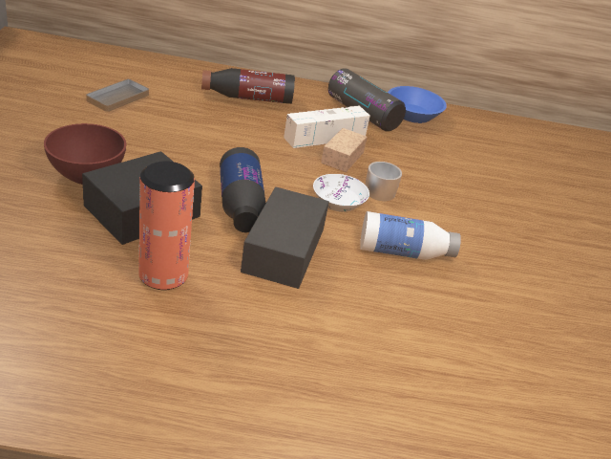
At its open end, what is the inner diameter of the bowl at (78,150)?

Roughly 3.7 inches.

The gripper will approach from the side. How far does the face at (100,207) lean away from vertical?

Roughly 0 deg.

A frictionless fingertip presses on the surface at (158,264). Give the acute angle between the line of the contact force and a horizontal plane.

Roughly 0 deg.

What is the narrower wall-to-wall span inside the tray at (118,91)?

Roughly 1.7 inches.

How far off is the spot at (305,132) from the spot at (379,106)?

Roughly 5.6 inches.

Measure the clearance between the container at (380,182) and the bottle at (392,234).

Roughly 3.3 inches.

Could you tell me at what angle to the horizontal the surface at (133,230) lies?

Roughly 90 deg.

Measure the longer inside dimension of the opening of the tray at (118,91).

Roughly 3.3 inches.

